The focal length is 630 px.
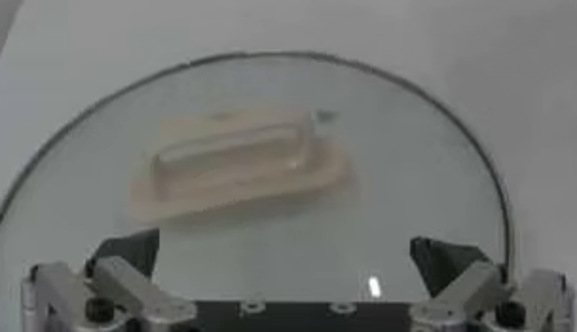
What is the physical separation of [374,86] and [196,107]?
0.117 meters

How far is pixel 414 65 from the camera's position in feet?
1.407

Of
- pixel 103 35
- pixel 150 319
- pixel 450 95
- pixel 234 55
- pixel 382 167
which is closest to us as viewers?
pixel 150 319

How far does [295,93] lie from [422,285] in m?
0.153

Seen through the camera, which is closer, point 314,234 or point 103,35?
point 314,234

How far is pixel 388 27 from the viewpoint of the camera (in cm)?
46.2

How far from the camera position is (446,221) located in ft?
1.083

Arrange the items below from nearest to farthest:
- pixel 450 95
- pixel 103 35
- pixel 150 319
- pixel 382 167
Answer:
pixel 150 319 < pixel 382 167 < pixel 450 95 < pixel 103 35

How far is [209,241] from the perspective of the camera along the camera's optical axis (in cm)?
33.1

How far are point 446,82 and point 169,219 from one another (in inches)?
7.94

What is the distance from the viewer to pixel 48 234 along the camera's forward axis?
344 mm

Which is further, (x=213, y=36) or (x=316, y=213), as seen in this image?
(x=213, y=36)

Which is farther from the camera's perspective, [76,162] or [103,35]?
[103,35]

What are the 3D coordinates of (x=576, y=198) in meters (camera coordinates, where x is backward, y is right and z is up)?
(-0.342, 0.151, -0.016)

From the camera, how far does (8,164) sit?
395mm

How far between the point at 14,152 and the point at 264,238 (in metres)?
0.189

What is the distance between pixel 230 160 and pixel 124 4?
27.4cm

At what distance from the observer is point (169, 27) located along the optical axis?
1.598ft

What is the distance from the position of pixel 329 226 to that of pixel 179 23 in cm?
24.1

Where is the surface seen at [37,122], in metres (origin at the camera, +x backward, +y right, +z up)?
(-0.421, -0.174, 0.030)

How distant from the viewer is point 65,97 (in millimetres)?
438

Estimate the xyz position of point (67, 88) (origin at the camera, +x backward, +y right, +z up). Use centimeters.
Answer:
(-44.5, -16.2, 5.7)

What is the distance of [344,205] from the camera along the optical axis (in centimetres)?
34.0
